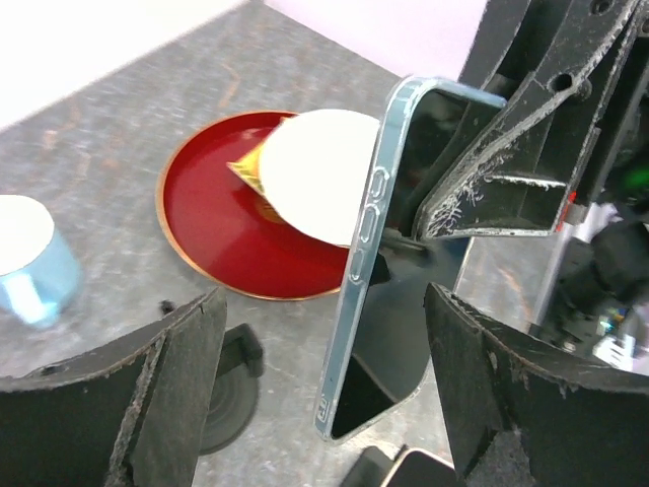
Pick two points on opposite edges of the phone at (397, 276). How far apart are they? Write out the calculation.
True span ≈ 14.4 cm
Opposite edges: (355, 432), (452, 81)
Span in pixels = √((452 - 355)² + (432 - 81)²) = 364 px
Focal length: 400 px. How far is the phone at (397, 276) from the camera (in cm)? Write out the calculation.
Distance from the camera = focal length × true span / span in pixels = 400 × 14.4 / 364 = 15.8 cm
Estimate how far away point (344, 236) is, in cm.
45.7
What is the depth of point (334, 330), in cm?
14.7
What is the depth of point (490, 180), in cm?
15.7
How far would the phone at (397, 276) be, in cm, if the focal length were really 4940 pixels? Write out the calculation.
Distance from the camera = focal length × true span / span in pixels = 4940 × 14.4 / 364 = 195.4 cm
